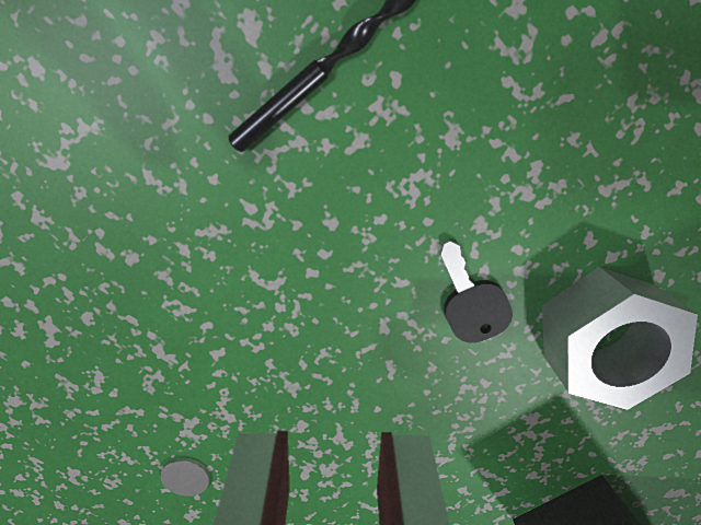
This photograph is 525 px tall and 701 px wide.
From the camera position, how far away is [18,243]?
14.5 centimetres

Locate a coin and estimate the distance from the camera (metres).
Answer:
(185,476), 0.184 metres

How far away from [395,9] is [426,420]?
0.14m

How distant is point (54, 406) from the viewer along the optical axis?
0.17 m

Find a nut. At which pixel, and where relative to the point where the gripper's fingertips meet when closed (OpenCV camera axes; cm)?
[632,354], offset (10.1, -0.9, 6.2)

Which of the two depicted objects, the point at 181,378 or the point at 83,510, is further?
the point at 83,510

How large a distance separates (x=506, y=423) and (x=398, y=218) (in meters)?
0.10

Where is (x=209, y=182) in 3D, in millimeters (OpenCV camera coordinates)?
(-43, -25, 138)

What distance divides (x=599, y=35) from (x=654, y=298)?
78mm

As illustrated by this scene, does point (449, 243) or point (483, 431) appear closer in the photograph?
point (449, 243)

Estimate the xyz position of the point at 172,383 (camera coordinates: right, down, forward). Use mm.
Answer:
(-67, 45, 168)

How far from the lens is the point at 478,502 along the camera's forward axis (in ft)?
0.64

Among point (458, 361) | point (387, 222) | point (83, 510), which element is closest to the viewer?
point (387, 222)

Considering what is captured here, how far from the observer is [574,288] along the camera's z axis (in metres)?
0.15

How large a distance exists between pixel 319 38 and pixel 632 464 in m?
0.20

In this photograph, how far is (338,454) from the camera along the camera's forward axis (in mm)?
183

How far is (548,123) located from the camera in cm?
13.2

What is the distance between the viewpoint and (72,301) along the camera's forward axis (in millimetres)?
154

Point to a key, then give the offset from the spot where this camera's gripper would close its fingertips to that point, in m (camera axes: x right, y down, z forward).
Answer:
[473, 301], offset (0.045, -0.028, 0.059)

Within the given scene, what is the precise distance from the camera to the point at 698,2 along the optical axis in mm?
120
